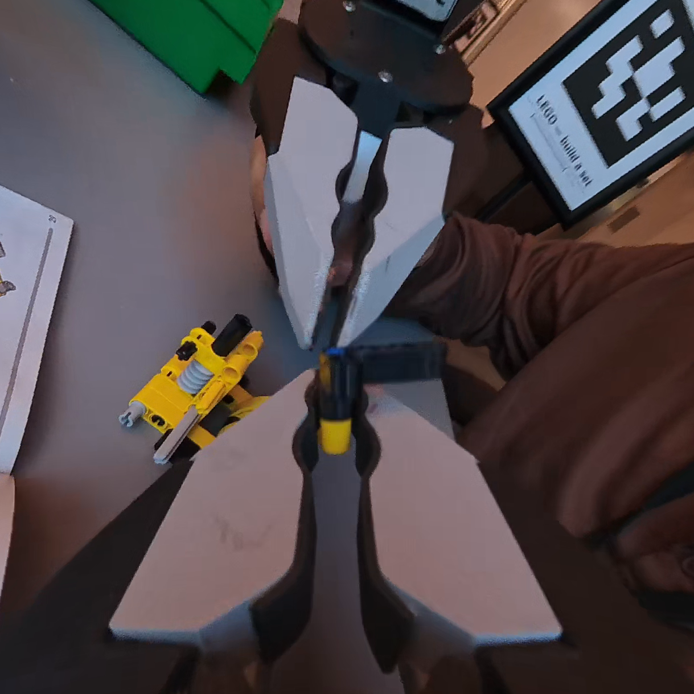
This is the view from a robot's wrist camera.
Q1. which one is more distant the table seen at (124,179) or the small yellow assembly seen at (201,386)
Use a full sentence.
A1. Of the table seen at (124,179) and the small yellow assembly seen at (201,386), the one sitting further away is the table.

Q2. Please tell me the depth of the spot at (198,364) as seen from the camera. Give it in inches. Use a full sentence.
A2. The distance from the camera to the spot at (198,364) is 6.6 inches.

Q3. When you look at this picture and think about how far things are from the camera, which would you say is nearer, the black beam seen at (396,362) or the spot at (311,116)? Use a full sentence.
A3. Out of the black beam seen at (396,362) and the spot at (311,116), closest to the camera is the black beam seen at (396,362).

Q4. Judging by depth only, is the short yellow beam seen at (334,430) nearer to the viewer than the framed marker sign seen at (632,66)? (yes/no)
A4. Yes

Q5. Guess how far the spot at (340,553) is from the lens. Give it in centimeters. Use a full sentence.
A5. The range from the camera to the spot at (340,553) is 18.7 centimeters.

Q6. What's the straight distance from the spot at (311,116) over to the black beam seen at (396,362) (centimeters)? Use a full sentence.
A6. The estimated distance from the black beam seen at (396,362) to the spot at (311,116) is 10.3 centimeters.

